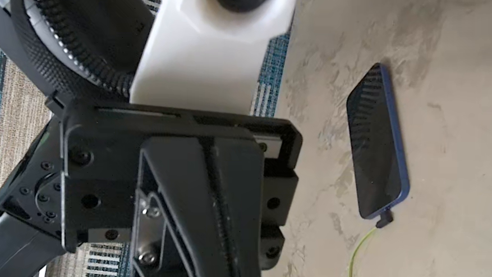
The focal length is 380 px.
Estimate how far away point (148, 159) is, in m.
0.14
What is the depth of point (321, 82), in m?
0.57
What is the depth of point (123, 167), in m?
0.15
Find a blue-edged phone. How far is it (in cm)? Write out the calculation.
Position in the image: (381, 176)
Endpoints: (367, 72), (387, 222)
Apparent span = √((387 − 367)² + (222 − 72)²) = 151 px
True span ≈ 16.2 cm
Depth = focal length × true span / apparent span = 380 × 16.2 / 151 = 40.8 cm
